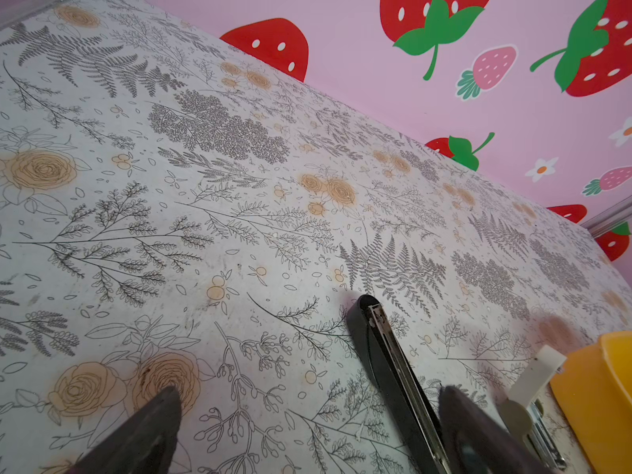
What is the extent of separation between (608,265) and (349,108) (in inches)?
27.18

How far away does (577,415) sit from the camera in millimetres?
270

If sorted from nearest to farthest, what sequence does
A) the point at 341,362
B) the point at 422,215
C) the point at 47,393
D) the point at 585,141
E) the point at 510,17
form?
the point at 47,393 → the point at 341,362 → the point at 422,215 → the point at 510,17 → the point at 585,141

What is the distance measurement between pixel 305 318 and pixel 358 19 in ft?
1.53

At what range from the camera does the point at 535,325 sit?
36.0 cm

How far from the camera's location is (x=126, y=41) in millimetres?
335

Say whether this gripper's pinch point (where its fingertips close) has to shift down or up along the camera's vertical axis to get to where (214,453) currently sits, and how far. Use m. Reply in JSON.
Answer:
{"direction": "down", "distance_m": 0.064}

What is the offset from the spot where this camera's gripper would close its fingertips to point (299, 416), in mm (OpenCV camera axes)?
(-10, 62, 88)

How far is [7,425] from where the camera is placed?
4.87 inches

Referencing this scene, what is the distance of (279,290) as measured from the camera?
22.7 centimetres

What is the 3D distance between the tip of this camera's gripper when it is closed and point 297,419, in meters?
0.11

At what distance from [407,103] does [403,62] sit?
0.231ft

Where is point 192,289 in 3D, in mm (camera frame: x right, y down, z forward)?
(-93, 37, 198)

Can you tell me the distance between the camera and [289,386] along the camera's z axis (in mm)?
187

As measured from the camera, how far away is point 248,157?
1.013 ft

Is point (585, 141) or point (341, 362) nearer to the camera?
point (341, 362)

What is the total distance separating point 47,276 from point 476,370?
0.37 metres

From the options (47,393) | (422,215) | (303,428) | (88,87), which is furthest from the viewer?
(422,215)

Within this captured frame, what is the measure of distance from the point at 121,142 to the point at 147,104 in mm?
67

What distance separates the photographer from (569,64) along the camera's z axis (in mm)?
486

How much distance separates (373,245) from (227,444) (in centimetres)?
22.5

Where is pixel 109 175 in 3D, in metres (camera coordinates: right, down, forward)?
(-0.174, -0.048, 0.223)

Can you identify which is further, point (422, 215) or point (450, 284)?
point (422, 215)

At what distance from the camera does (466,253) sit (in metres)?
0.39

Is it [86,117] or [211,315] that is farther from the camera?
[86,117]

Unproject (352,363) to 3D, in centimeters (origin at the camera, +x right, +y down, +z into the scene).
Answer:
(3.0, 10.0, 21.8)

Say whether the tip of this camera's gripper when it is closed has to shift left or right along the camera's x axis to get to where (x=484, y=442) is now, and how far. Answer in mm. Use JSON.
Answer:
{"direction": "right", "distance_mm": 46}
